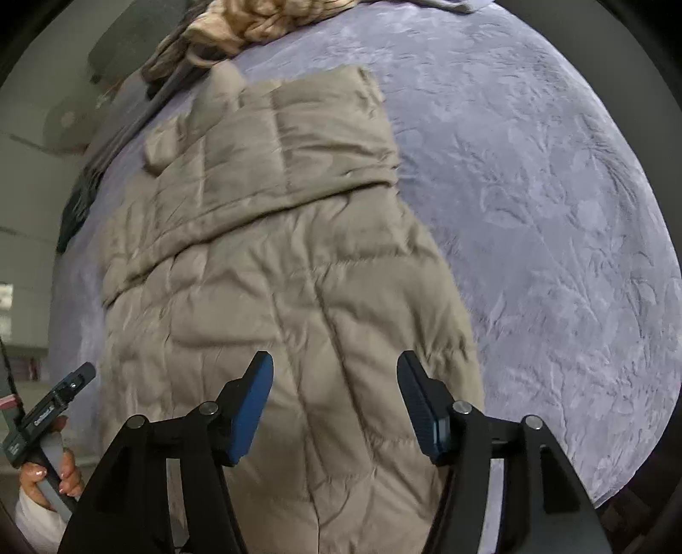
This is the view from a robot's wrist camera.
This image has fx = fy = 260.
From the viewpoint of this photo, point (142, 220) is 30.6 cm away.
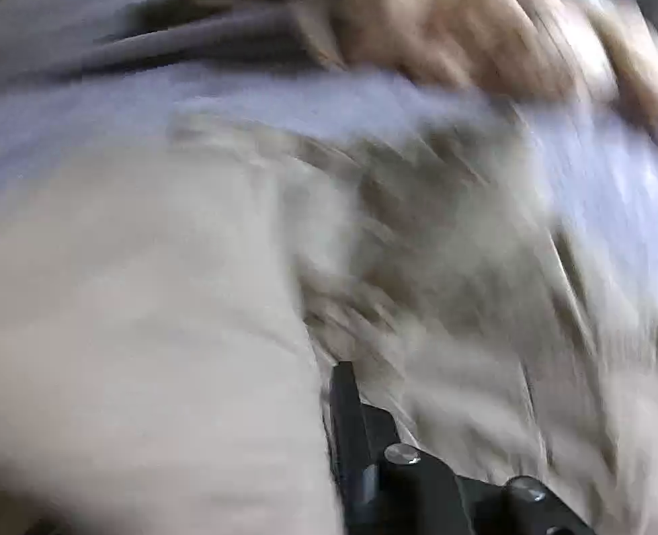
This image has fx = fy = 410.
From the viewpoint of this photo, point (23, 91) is 38.9 cm away.
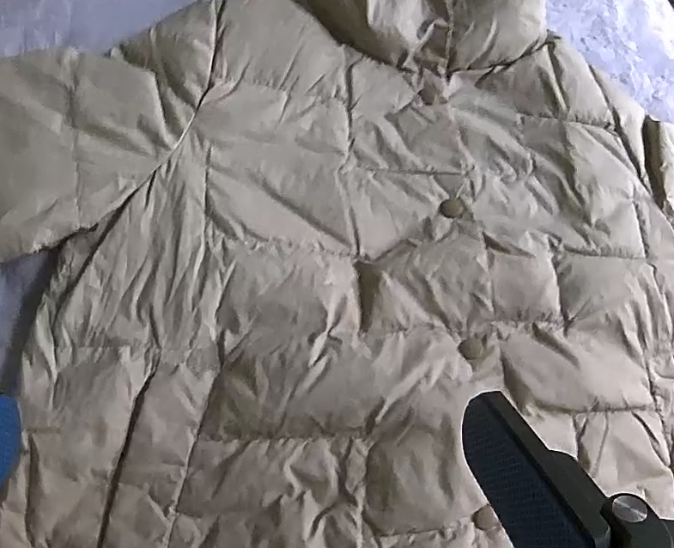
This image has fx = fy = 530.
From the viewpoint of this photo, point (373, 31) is 35.9 cm away.
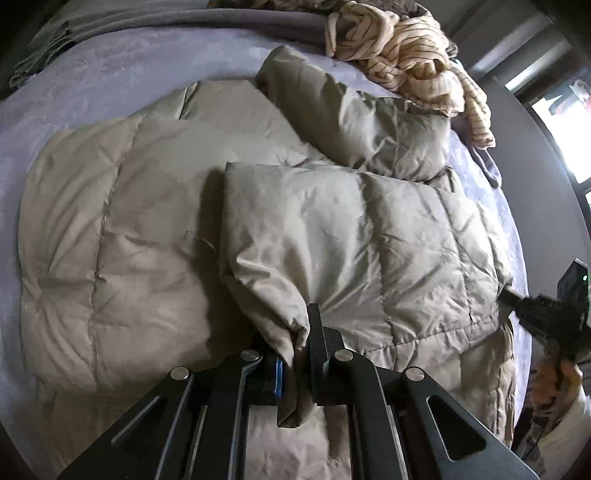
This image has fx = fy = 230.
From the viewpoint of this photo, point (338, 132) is 15.9 cm away.
